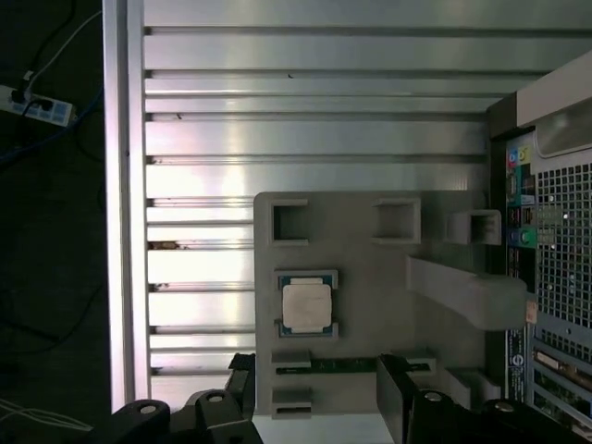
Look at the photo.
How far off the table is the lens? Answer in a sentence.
The camera is 33.9cm above the table.
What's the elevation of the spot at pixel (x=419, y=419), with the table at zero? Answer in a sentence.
Relative to the table, the height of the spot at pixel (x=419, y=419) is 24.6cm.
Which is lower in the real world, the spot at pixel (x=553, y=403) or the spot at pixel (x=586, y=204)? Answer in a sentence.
Of the spot at pixel (x=553, y=403) and the spot at pixel (x=586, y=204), the spot at pixel (x=553, y=403) is lower.
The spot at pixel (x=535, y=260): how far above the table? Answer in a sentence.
Measured up from the table, the spot at pixel (x=535, y=260) is at 5.0cm.
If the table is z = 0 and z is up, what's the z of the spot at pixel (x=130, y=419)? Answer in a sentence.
Relative to the table, the height of the spot at pixel (x=130, y=419) is 24.9cm.
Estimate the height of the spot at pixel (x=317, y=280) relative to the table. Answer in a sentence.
Measured up from the table, the spot at pixel (x=317, y=280) is at 1.7cm.
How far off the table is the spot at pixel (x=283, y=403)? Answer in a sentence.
Measured up from the table, the spot at pixel (x=283, y=403) is at 2.7cm.
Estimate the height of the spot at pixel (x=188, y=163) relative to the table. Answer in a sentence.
The spot at pixel (x=188, y=163) is 0.0cm above the table.
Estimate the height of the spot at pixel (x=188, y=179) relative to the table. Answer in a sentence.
Relative to the table, the height of the spot at pixel (x=188, y=179) is 0.0cm.
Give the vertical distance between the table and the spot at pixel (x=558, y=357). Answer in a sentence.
Measured up from the table, the spot at pixel (x=558, y=357) is at 5.6cm.
